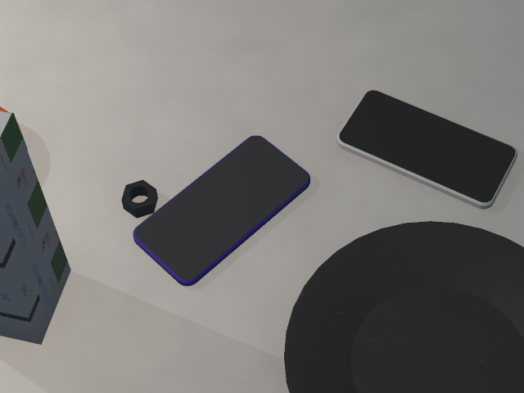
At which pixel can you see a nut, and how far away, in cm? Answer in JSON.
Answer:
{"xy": [139, 191], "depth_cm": 78.9}

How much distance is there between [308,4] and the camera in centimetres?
91.4

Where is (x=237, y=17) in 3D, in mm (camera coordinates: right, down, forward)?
(-24, -169, 906)

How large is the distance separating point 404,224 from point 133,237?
0.215 metres

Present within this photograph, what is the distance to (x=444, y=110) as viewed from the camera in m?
0.840

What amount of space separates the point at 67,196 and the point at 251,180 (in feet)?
0.503

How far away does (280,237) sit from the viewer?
770 mm

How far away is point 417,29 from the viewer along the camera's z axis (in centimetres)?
89.4

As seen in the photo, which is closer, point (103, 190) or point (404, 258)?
point (404, 258)

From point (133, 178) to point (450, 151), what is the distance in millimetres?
267

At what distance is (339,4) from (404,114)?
5.88 inches

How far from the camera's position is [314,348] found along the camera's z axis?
701mm

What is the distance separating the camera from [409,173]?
0.794m

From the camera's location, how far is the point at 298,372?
2.252 feet

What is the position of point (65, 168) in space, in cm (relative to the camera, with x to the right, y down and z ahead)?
(-16.6, -2.4, 81.1)

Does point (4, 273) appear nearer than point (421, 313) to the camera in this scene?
Yes

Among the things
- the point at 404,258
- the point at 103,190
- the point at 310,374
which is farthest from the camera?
the point at 103,190

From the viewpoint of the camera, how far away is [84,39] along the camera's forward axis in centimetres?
89.3
